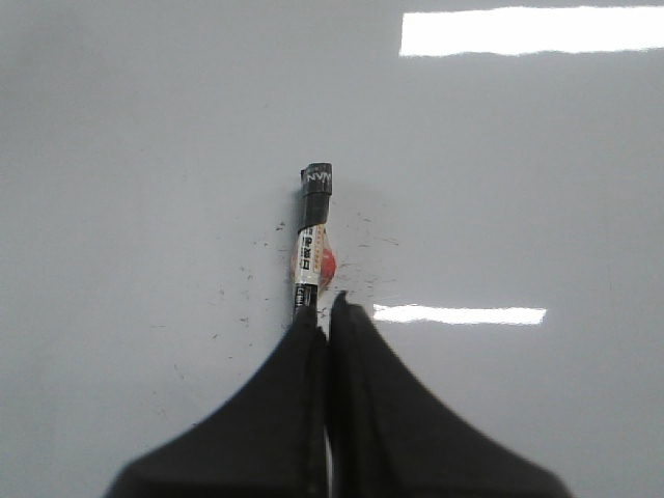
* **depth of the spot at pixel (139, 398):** 0.33 meters.
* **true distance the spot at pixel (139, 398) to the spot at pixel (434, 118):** 0.27 meters.
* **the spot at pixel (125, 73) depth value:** 0.37 meters.
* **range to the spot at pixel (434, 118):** 0.37 meters.
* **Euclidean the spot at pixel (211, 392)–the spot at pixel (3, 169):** 0.21 meters.
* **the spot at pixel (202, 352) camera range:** 0.33 meters.
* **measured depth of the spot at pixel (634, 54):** 0.38 meters.
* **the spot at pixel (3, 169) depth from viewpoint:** 0.36 meters.
